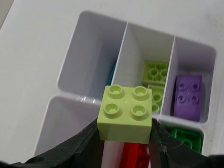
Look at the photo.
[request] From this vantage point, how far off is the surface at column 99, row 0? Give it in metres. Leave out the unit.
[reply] 0.41
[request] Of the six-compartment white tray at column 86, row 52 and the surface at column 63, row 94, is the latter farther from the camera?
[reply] No.
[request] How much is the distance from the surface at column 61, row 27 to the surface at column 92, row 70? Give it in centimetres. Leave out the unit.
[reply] 21
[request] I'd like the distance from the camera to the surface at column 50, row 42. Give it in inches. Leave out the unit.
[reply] 16
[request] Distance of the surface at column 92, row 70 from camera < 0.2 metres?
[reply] No.
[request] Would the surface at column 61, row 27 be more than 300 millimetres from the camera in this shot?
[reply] Yes.
